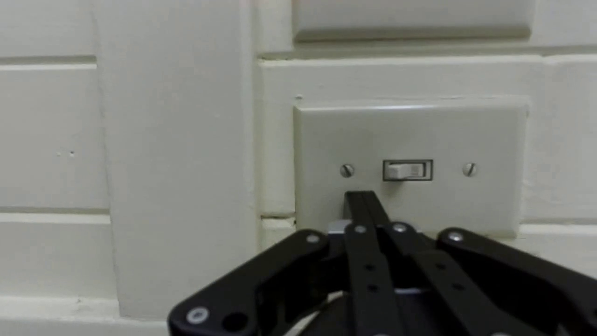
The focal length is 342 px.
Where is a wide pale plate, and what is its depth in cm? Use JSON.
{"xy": [448, 132], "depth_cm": 16.5}
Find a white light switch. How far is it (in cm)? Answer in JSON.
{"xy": [404, 169], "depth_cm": 16.7}
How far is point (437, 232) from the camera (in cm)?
17.2
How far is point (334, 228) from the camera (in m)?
0.144
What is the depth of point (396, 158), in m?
0.168
